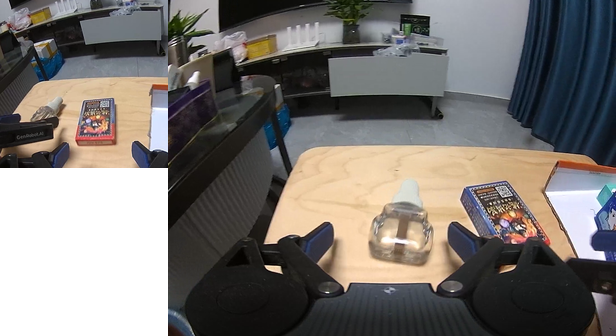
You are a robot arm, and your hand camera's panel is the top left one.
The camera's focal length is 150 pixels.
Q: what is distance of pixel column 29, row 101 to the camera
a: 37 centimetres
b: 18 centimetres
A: a
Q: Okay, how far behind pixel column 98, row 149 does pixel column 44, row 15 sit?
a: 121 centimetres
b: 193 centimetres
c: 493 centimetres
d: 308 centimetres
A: a
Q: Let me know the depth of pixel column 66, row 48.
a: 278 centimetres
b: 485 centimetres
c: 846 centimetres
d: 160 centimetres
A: d
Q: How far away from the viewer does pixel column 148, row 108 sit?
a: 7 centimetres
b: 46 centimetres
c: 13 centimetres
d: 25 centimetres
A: d
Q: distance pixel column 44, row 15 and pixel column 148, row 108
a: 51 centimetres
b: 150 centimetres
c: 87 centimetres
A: b
